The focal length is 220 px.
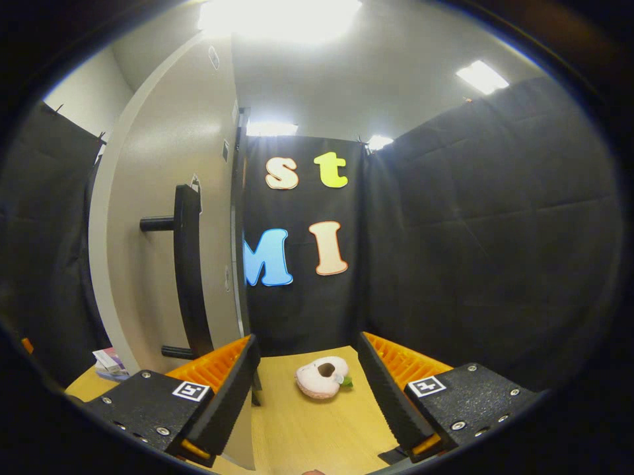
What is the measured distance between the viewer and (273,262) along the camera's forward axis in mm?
957

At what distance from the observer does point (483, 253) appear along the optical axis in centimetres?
56.9

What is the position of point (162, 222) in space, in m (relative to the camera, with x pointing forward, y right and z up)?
(0.117, -0.106, 0.012)

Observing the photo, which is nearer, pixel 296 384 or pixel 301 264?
pixel 296 384

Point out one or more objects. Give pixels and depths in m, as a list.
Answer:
- pink doughnut-shaped plush toy [322, 378]: 0.483 m

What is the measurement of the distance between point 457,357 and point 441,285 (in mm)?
348

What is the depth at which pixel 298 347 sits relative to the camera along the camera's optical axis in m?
0.89

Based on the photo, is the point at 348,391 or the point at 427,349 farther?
the point at 427,349

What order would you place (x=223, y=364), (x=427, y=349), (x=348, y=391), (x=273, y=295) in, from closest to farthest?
(x=223, y=364), (x=348, y=391), (x=427, y=349), (x=273, y=295)

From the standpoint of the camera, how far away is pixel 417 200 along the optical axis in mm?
861

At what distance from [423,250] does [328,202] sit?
0.56 metres

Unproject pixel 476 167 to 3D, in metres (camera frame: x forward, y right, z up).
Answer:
(0.597, 0.621, 0.310)

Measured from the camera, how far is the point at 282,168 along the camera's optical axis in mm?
1096

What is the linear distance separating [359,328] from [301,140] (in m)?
1.28

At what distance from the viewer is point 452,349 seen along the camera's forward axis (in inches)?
22.75

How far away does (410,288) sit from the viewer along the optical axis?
2.711 feet

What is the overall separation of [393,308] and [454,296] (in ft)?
1.03

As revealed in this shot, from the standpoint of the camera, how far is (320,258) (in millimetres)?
1022
